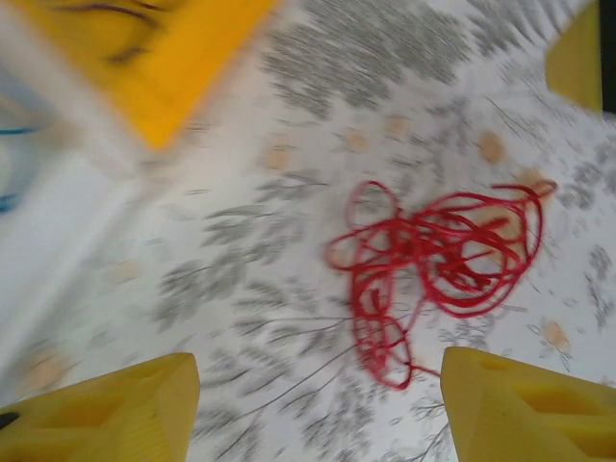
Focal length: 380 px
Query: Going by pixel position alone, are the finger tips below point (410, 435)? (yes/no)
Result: no
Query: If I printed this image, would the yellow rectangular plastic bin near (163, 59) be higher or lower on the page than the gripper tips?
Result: higher
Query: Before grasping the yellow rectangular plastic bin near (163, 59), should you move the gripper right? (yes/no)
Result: no
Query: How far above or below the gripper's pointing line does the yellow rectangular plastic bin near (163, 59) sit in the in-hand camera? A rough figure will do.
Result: up: 69mm
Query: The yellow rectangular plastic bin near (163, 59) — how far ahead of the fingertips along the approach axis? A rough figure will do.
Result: 86mm
